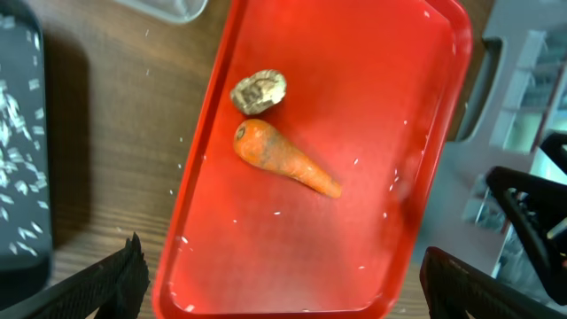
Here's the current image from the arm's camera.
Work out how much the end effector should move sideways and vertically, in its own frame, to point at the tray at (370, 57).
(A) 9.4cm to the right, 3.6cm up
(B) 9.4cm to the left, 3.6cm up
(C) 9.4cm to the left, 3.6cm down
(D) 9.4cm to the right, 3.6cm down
A
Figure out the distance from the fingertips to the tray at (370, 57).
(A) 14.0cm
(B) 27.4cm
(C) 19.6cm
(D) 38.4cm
B
